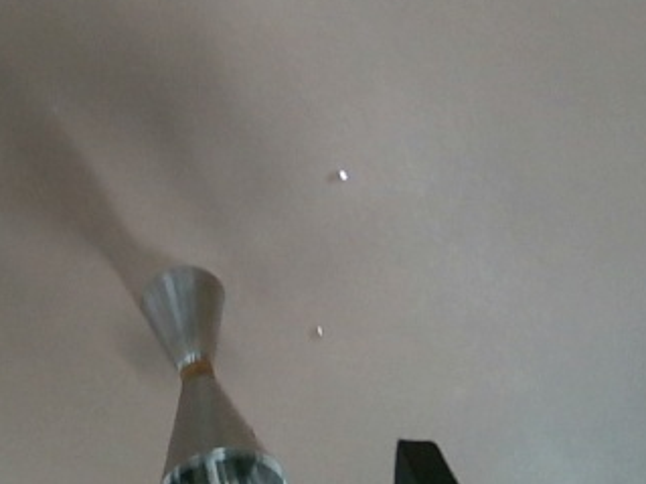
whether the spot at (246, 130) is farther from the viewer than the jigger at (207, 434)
Yep
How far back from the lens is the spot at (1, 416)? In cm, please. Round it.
Close to 39 cm.
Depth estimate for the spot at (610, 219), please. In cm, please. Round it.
It's 42 cm away.
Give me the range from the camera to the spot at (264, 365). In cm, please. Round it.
The camera is 41 cm from the spot at (264, 365).
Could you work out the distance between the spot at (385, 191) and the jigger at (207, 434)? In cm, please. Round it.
approx 15 cm
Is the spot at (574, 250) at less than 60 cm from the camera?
Yep
